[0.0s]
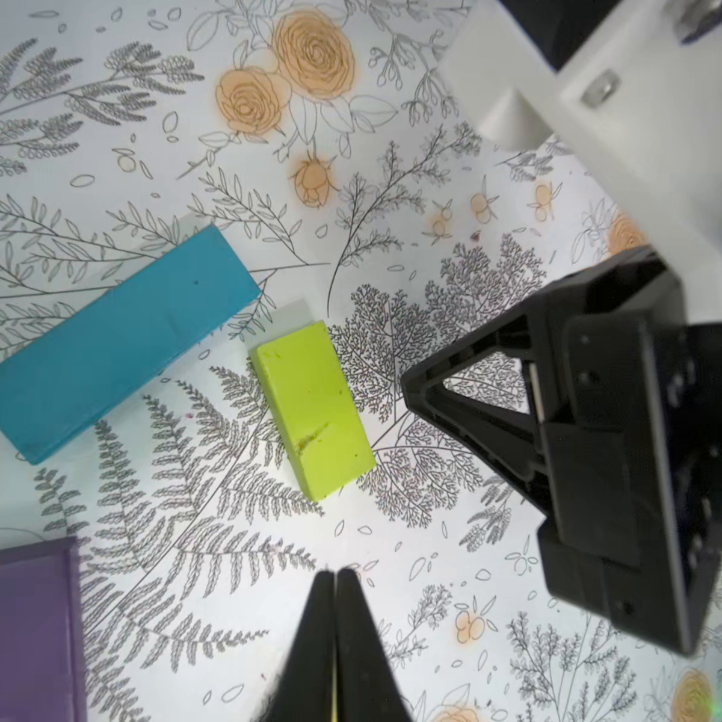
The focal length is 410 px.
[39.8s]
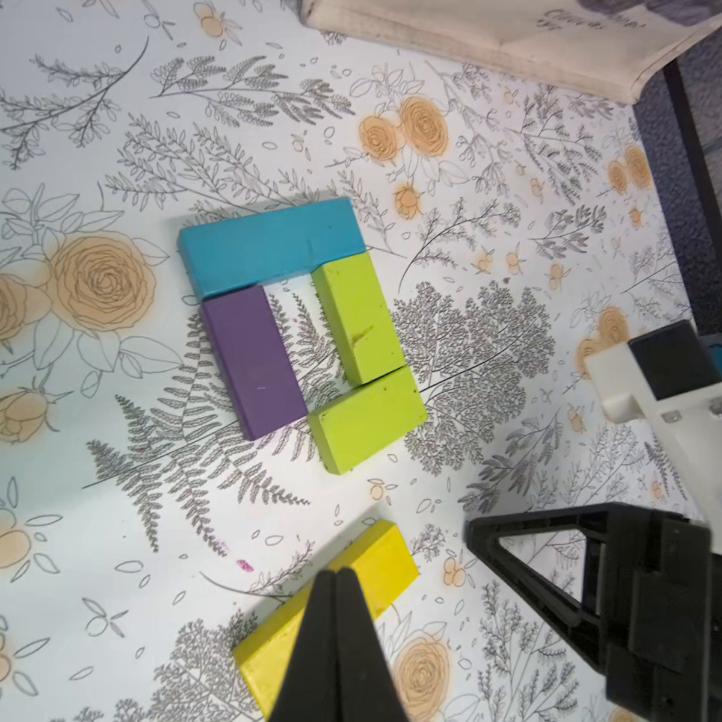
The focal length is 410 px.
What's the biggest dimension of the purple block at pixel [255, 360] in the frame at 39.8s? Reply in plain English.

Based on the photo, the length of the purple block at pixel [255, 360] in the frame at 39.8s is estimated at 60 mm.

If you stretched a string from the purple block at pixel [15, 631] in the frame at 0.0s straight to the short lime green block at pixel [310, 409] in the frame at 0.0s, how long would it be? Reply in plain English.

The real-world distance between the purple block at pixel [15, 631] in the frame at 0.0s and the short lime green block at pixel [310, 409] in the frame at 0.0s is approximately 109 mm.

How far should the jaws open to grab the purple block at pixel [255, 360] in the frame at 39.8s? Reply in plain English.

The purple block at pixel [255, 360] in the frame at 39.8s is approximately 30 mm in width.

